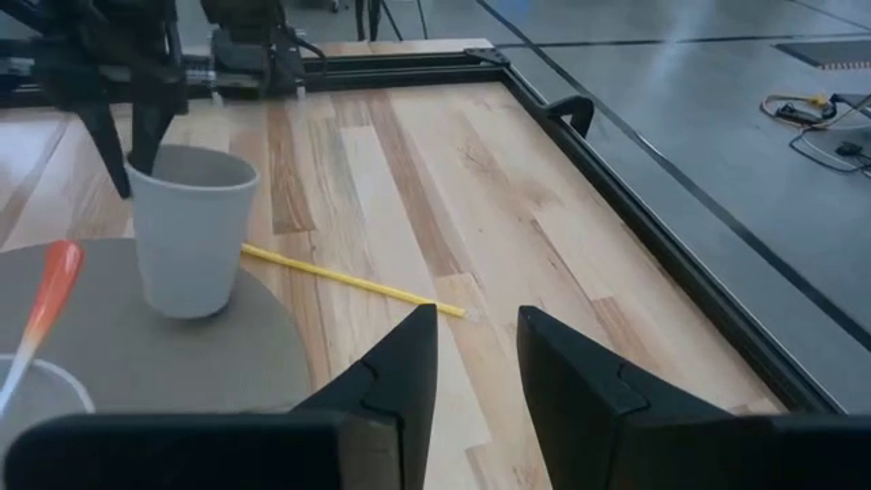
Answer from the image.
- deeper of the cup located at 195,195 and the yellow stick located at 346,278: the yellow stick
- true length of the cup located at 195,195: 121 millimetres
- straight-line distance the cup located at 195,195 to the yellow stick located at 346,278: 143 millimetres
